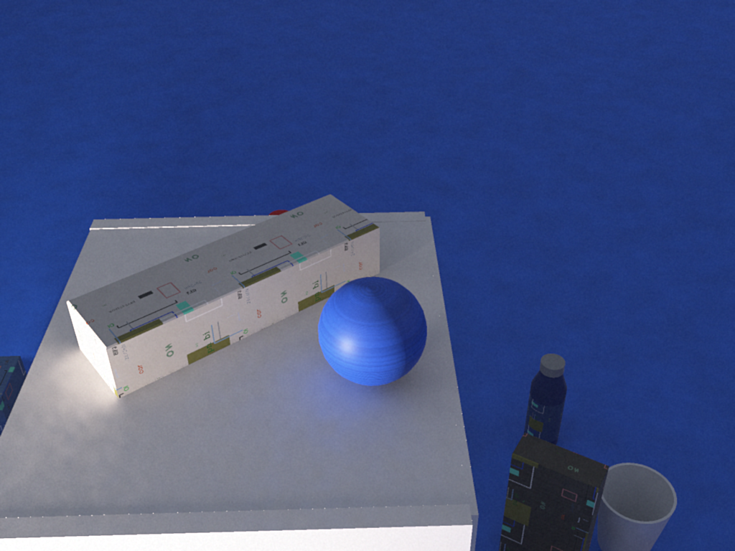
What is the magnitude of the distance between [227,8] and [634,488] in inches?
78.81

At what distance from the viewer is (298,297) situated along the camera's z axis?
485 mm

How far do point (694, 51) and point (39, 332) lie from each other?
1777 millimetres

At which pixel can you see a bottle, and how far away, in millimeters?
(547,399), 1044 millimeters

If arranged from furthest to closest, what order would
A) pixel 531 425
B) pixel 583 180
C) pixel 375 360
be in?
pixel 583 180 → pixel 531 425 → pixel 375 360

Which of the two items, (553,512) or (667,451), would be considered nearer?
(553,512)

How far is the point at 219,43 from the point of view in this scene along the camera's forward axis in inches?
89.71

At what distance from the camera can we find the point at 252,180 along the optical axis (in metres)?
1.677

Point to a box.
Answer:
(222, 292)

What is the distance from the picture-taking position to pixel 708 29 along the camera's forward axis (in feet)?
7.626

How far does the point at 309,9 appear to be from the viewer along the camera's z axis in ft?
8.168

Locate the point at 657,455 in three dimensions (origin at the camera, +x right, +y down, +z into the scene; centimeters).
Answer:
(37.9, 23.6, 108.9)

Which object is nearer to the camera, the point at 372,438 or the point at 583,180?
the point at 372,438

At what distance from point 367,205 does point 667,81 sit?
0.928 metres

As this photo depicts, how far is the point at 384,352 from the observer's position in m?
0.408

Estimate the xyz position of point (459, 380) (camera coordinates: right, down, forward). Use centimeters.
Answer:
(13.4, 15.3, 120.7)

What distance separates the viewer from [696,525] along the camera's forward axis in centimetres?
100.2

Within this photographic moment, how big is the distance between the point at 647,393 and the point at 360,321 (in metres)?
0.884

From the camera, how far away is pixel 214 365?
456mm
